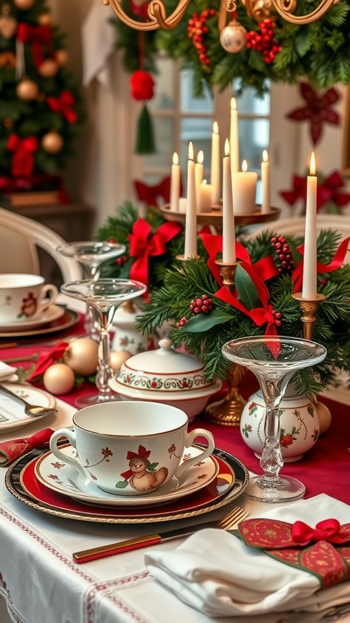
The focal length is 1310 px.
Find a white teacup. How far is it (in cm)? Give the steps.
Location: (130, 445)
Opposite edges: (50, 445), (214, 444)
Size in pixels = sqrt((214 - 50)^2 + (445 - 444)^2) = 164 px
Real size ≈ 15.8 cm
Depth = focal length * real size / size in pixels = 1310 * 15.8 / 164 = 126.2 cm
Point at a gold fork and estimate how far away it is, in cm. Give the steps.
Location: (159, 536)
Opposite edges: (73, 559), (249, 514)
Size in pixels = sqrt((249 - 73)^2 + (559 - 514)^2) = 182 px
Real size ≈ 16.7 cm
Depth = focal length * real size / size in pixels = 1310 * 16.7 / 182 = 120.2 cm
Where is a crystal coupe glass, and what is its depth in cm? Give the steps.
Location: (273, 388)
Opposite edges: (273, 336), (273, 501)
Size in pixels = 501 - 336 = 165 px
Real size ≈ 16.5 cm
Depth = focal length * real size / size in pixels = 1310 * 16.5 / 165 = 131.0 cm
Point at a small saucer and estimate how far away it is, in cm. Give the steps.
Location: (98, 496)
Opposite edges: (39, 480), (211, 482)
Size in pixels = sqrt((211 - 39)^2 + (482 - 480)^2) = 172 px
Real size ≈ 17.0 cm
Depth = focal length * real size / size in pixels = 1310 * 17.0 / 172 = 129.5 cm
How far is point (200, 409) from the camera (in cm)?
151.9
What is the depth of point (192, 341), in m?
1.49
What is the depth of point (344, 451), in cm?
144.8
